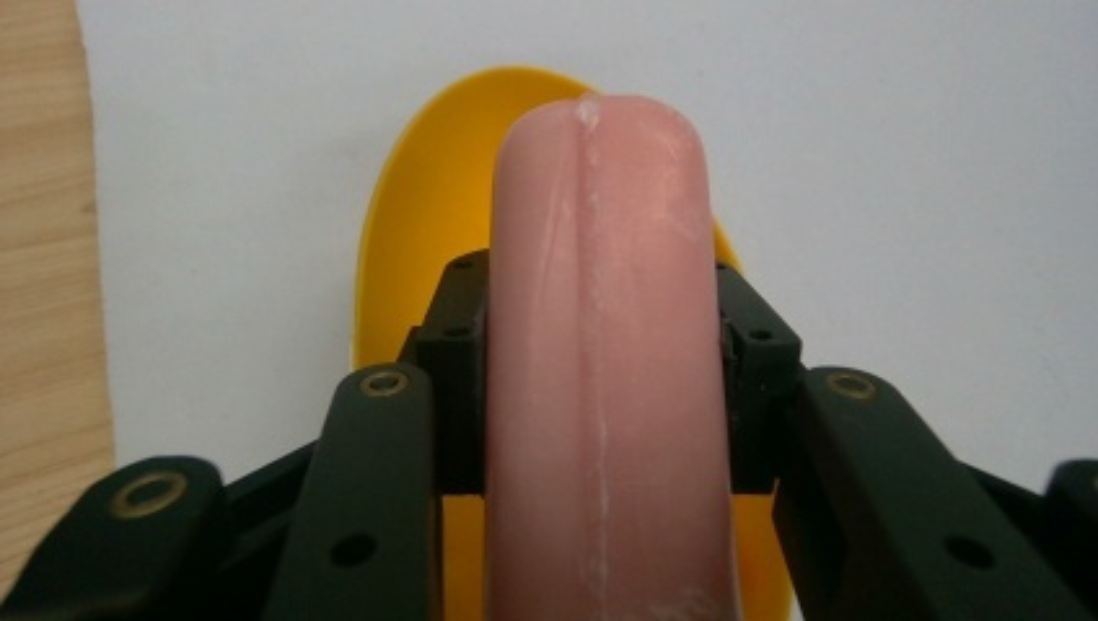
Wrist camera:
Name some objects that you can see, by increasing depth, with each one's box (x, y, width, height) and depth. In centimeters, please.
- yellow oval dish: [352, 67, 438, 554]; 11.8 cm
- white paper sheet: [78, 0, 1020, 489]; 18.1 cm

